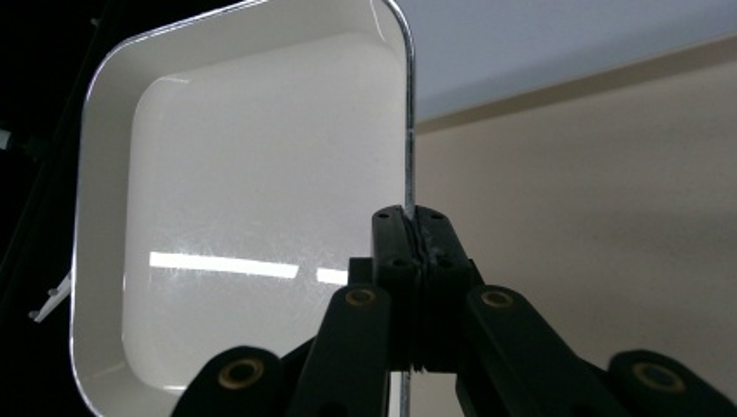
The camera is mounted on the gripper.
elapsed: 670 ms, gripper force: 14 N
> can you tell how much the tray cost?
No, the photo can't tell us what it cost.
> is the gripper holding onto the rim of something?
Yes, a tray's rim.
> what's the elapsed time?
670 ms
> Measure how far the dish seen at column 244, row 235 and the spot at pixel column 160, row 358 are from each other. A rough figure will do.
~87 mm.
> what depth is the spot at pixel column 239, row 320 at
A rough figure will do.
~188 mm.
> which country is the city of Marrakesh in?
Marrakesh is in Morocco.
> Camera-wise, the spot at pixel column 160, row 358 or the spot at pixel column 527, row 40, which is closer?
The spot at pixel column 160, row 358.
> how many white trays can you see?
There is one white tray.
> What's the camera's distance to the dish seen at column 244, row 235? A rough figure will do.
~193 mm.
